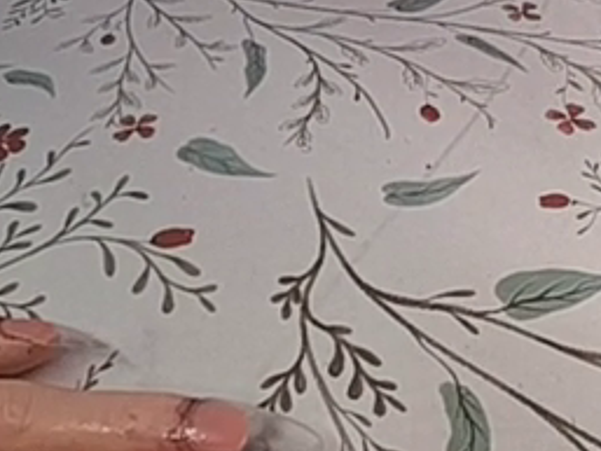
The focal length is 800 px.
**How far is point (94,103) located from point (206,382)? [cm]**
12.4 centimetres

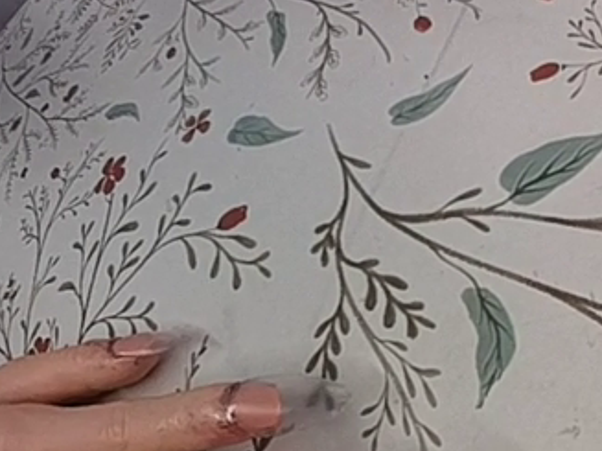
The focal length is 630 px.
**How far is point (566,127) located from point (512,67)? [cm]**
2.7 centimetres

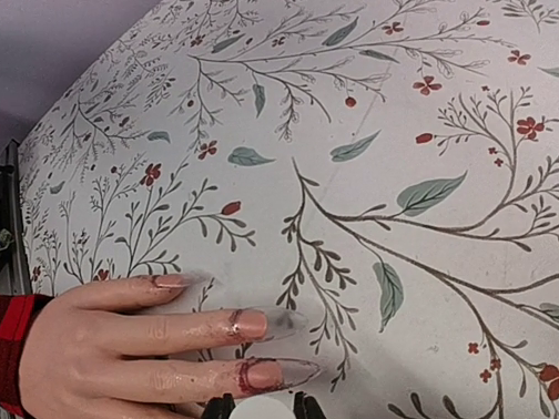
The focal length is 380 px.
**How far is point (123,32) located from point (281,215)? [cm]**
53.1 centimetres

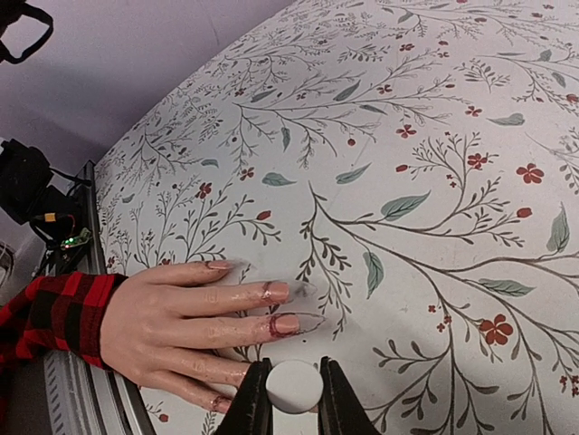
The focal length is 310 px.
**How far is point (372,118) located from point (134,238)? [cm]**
24.9 centimetres

